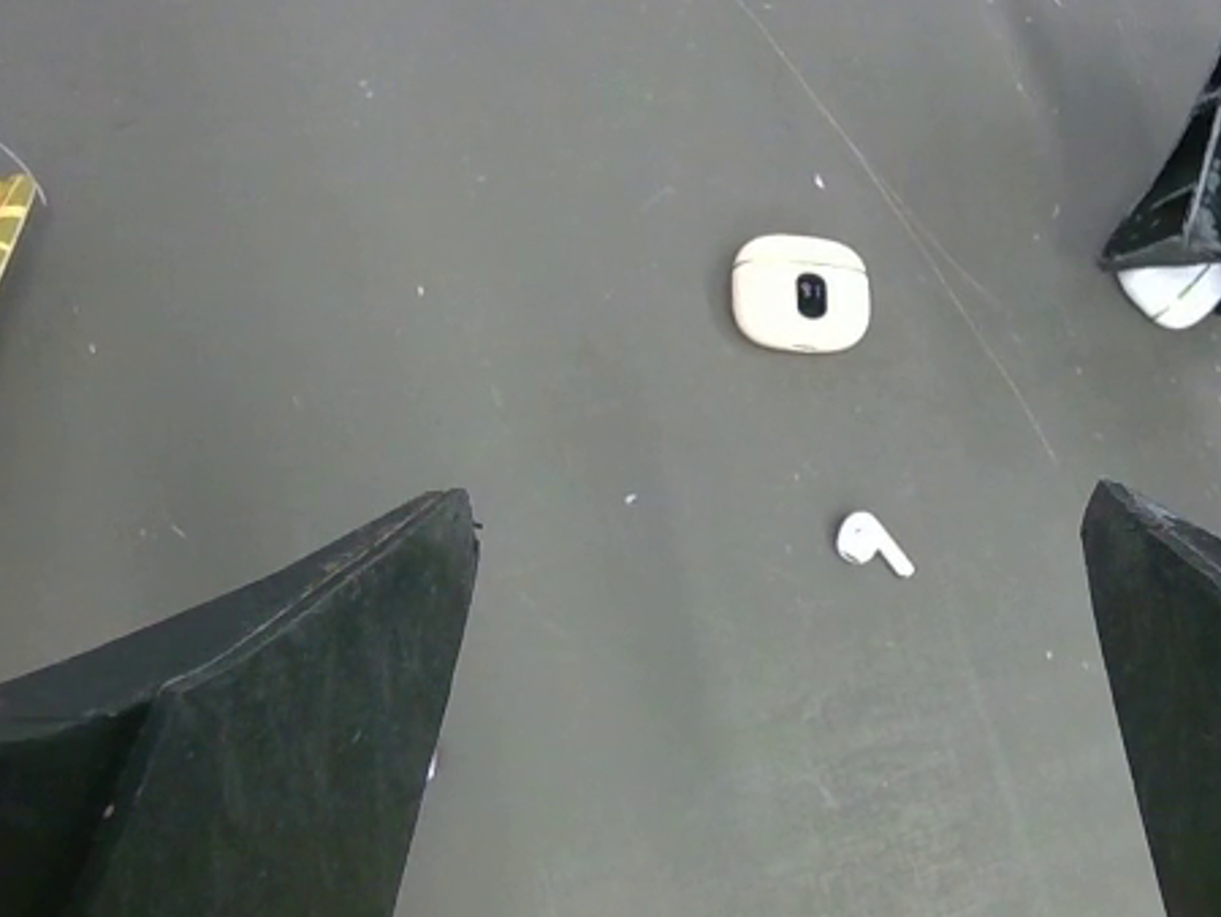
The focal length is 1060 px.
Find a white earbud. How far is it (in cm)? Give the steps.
Location: (866, 538)
Edges: (838, 532), (901, 549)
Apparent size = sqrt((901 - 838)^2 + (549 - 532)^2) = 65 px
Physical size: about 2.5 cm
Depth = focal length * physical size / apparent size = 1060 * 2.5 / 65 = 40.8 cm
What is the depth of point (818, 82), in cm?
46.7
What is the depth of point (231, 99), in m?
0.387
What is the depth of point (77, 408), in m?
0.336
